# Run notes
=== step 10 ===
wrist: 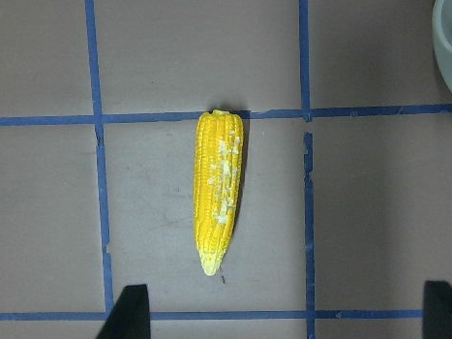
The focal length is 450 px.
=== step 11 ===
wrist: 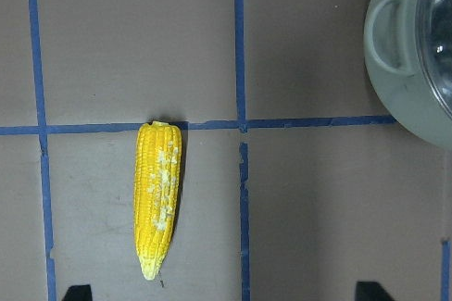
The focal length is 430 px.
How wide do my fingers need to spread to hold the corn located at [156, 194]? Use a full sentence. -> The real width of the corn located at [156, 194] is roughly 4.9 cm.
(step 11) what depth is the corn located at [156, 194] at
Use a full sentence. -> From where the picture was taken, the corn located at [156, 194] is about 46.7 cm away.
